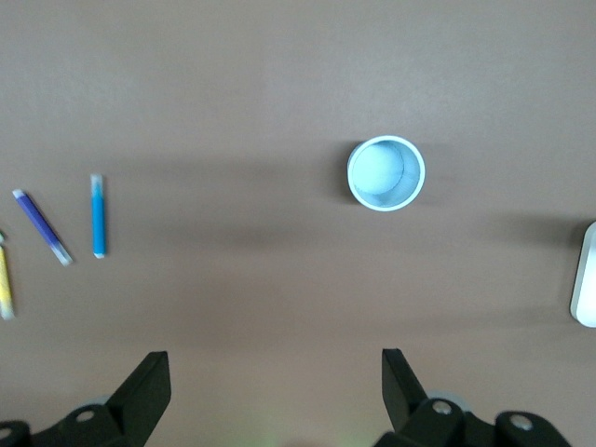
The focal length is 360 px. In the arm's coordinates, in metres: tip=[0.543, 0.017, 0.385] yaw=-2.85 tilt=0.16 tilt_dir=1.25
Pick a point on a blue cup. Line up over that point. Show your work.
Blue cup: at (386, 165)
Going straight down, the gripper lands at: (314, 200)
Error right in the picture ≈ 0.102 m
Error up in the picture ≈ 0.053 m
Picture right, in the arm's axes = (cos(yaw), sin(yaw)) = (cos(-2.85), sin(-2.85)) = (-0.958, -0.287)
Picture up, in the arm's axes = (-sin(yaw), cos(yaw)) = (0.287, -0.958)
Move = error right · picture right + error up · picture up = 0.102 · (-0.958, -0.287) + 0.053 · (0.287, -0.958) = (-0.083, -0.080) m
Goal = tip + move = (0.543, 0.017) + (-0.083, -0.080) = (0.460, -0.063) m
Distance to move = √((-0.083)² + (-0.080)²) = 0.115 m
Lined up before the move (within 0.02 m)? 0.115 ≥ 0.02, so no
